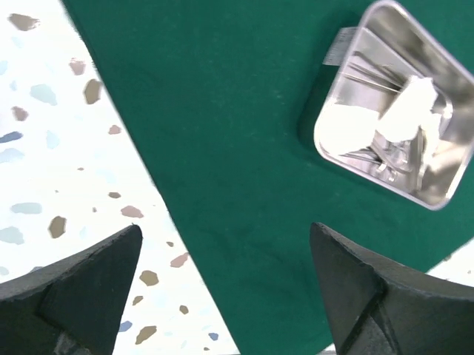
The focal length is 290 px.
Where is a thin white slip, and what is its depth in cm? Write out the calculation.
Location: (346, 131)
Edge pixels: (340, 154), (352, 106)
Apparent size = sqrt((352 - 340)^2 + (154 - 106)^2) = 49 px
Actual size: about 5.7 cm
Depth = focal length * actual size / apparent size = 290 * 5.7 / 49 = 33.7 cm
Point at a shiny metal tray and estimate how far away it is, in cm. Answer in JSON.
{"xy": [389, 37], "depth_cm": 30.9}
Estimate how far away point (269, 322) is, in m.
0.36
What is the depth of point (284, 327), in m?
0.38
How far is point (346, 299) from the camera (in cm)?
9.9
